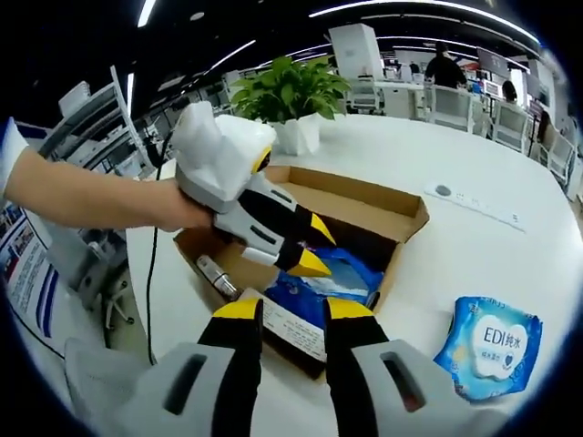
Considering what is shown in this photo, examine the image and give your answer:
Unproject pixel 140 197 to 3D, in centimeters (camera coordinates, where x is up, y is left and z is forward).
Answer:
(1.6, 13.9, 13.5)

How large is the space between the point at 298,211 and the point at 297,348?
0.14 m

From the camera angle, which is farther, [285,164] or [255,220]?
[285,164]

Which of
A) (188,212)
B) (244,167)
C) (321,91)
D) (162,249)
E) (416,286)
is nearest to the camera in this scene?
(244,167)

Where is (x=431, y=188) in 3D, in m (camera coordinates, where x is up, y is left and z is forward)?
(0.058, -0.308, 0.344)

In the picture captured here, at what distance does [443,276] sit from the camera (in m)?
0.20

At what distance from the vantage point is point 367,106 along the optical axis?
8.505 feet

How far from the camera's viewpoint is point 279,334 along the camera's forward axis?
15.7cm

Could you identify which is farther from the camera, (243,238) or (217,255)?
(217,255)

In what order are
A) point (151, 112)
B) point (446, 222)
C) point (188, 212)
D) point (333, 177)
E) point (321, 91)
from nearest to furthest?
point (188, 212) → point (446, 222) → point (333, 177) → point (321, 91) → point (151, 112)

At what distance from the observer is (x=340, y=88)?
0.47 m

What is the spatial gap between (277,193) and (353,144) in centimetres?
49.2

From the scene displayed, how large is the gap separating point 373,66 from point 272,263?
5444mm

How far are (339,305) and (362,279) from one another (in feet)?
0.37

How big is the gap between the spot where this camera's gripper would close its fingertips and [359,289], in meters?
0.09

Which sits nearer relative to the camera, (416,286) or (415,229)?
(415,229)

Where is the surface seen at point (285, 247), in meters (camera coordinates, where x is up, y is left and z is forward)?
(-0.031, 0.007, 0.181)

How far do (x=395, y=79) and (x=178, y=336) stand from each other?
5.81 meters

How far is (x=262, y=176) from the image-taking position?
210 millimetres

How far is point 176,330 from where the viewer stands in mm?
235

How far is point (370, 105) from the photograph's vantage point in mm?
2543

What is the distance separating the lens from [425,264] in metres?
0.23

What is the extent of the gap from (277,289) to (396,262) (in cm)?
14.2

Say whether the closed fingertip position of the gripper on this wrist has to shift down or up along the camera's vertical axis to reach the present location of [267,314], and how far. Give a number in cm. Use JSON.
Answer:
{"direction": "down", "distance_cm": 4.6}

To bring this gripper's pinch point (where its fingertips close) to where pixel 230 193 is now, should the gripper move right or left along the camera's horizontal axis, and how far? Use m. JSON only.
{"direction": "left", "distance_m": 0.058}

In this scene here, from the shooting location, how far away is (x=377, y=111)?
2.57 meters

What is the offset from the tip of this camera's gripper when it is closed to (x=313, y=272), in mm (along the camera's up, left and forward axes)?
(-6, -11, 68)
